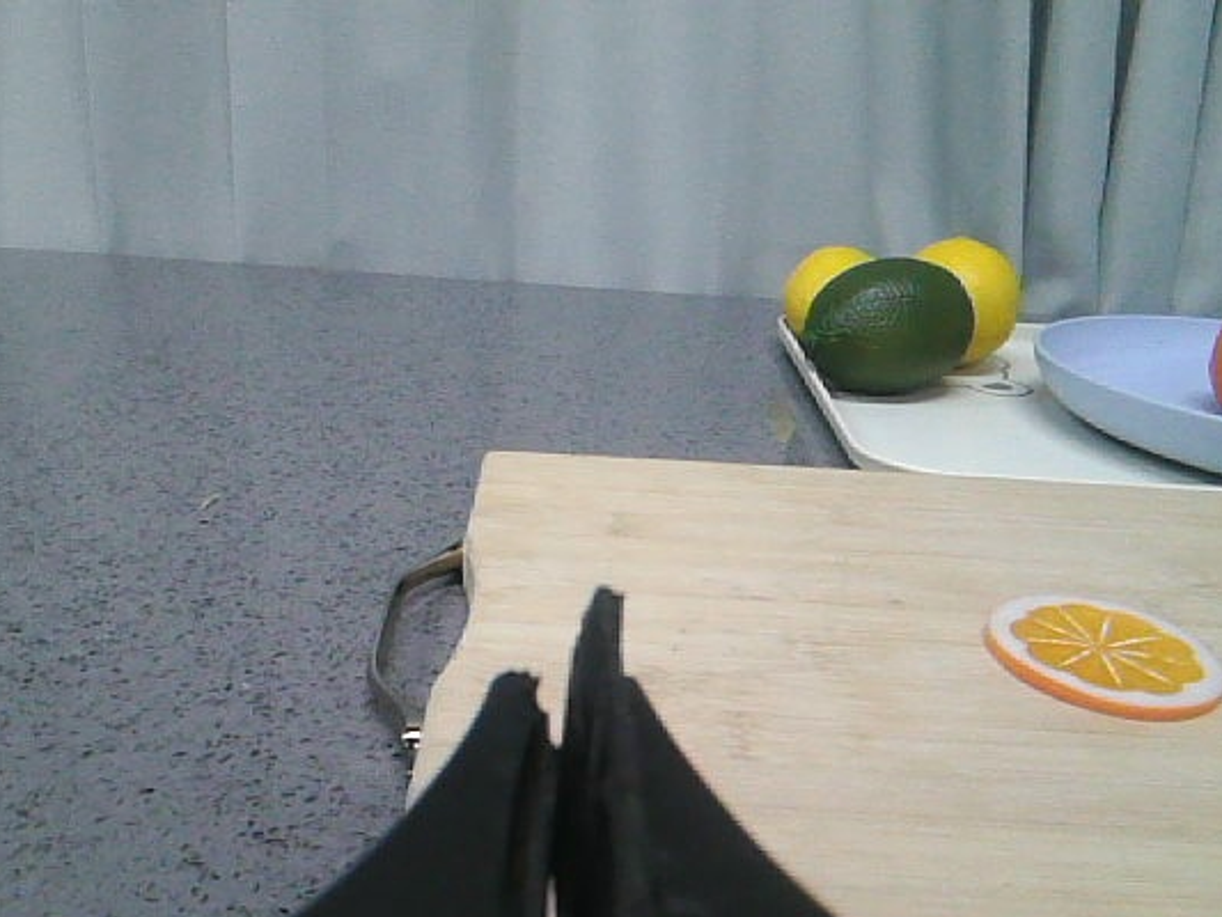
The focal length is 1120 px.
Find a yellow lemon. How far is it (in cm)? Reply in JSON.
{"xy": [984, 273], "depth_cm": 58.0}
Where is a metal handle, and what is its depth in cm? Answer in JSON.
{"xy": [445, 562], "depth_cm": 34.3}
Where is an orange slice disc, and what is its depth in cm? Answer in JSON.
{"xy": [1113, 659], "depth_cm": 29.0}
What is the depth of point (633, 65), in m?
0.705
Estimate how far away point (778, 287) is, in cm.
76.5
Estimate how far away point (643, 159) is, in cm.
72.9
